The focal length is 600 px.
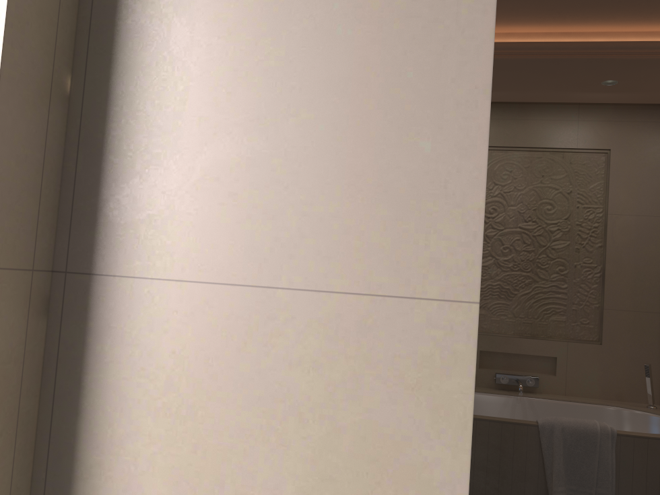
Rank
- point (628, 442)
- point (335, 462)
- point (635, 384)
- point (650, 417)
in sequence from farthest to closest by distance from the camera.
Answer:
point (635, 384) > point (650, 417) > point (628, 442) > point (335, 462)

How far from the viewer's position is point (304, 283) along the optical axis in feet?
2.07

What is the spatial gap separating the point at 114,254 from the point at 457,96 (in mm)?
414

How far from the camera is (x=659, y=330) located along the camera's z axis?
3.92 m

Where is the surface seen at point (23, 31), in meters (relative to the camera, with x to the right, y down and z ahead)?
(-0.32, -0.22, 0.62)

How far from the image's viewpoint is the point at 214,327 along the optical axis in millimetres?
646

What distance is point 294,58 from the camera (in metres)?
0.65

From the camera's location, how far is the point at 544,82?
3661 millimetres

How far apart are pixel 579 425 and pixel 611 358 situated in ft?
3.89

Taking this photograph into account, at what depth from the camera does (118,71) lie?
691 millimetres

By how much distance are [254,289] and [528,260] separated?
3.79 m

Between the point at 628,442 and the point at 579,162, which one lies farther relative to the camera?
the point at 579,162

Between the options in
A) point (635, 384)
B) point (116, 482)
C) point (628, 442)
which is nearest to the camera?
point (116, 482)

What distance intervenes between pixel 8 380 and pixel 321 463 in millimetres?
339

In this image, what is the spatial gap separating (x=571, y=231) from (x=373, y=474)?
3864 millimetres

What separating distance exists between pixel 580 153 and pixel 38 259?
4076 millimetres

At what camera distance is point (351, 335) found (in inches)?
24.3

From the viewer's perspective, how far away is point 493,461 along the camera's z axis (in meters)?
3.05

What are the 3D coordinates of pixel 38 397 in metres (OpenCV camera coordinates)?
(-0.33, 0.17, 0.68)

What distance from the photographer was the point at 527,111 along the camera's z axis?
4183mm

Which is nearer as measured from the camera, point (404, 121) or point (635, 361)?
point (404, 121)

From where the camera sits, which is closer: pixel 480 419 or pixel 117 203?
pixel 117 203

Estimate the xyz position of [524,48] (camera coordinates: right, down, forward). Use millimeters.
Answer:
(1073, -1097, 3286)
